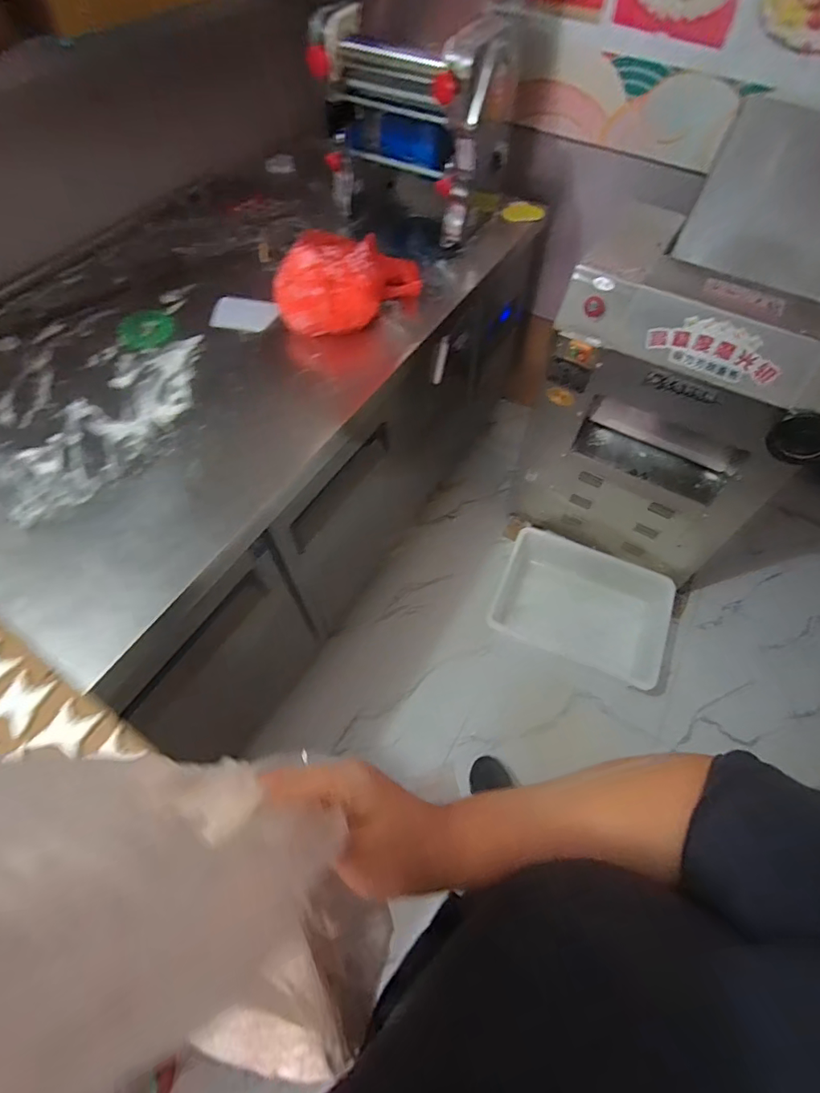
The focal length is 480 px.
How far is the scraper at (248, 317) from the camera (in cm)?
102.9
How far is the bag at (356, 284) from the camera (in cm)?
100.4
